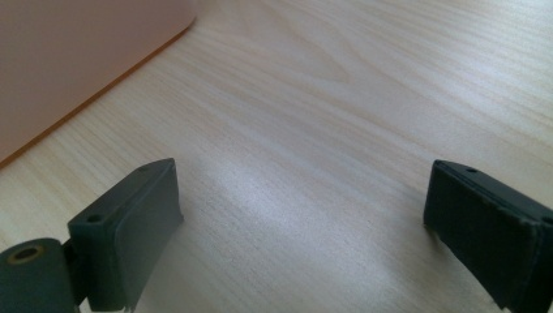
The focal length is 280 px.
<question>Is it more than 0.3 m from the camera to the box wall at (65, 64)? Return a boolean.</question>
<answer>false</answer>
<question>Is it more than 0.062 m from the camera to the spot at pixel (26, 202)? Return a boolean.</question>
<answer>true</answer>
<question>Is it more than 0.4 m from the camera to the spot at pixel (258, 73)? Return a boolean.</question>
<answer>false</answer>
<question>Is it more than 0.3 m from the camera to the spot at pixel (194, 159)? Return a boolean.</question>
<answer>false</answer>
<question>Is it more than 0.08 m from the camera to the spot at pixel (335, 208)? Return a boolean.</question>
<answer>true</answer>
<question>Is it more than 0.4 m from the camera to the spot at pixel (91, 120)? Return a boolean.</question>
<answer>false</answer>
